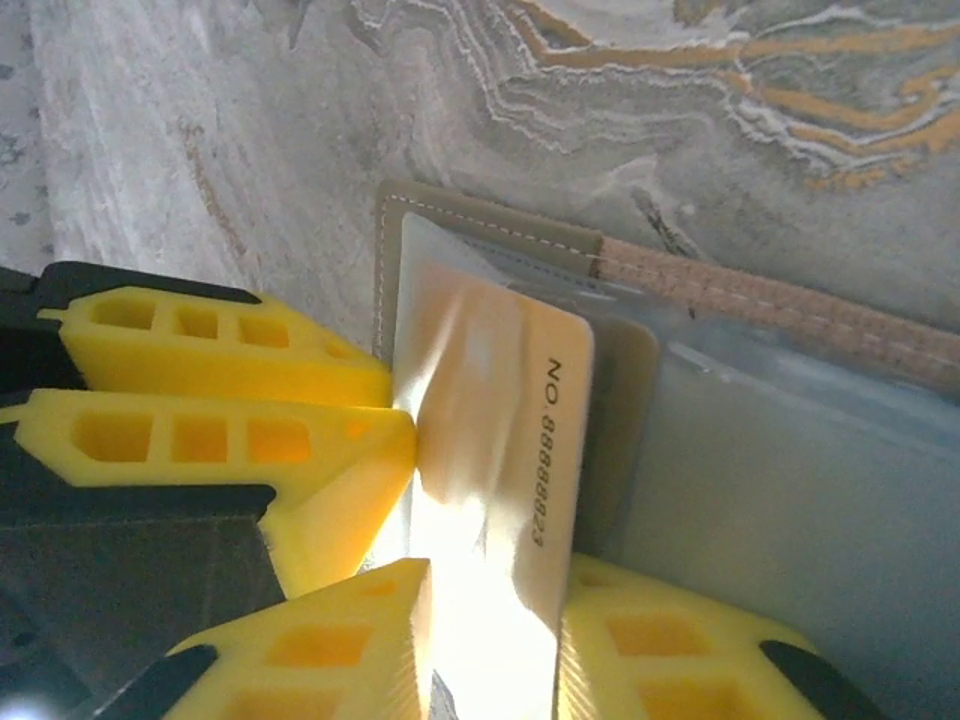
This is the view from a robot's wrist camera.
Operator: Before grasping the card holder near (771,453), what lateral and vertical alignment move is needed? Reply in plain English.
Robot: Needs 35 mm right and 30 mm up to point at the card holder near (771,453).
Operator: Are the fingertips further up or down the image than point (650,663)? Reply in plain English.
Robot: In the image, the fingertips appear further up.
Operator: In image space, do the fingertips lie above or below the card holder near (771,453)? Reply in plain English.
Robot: The fingertips appear below the card holder near (771,453) in the shot.
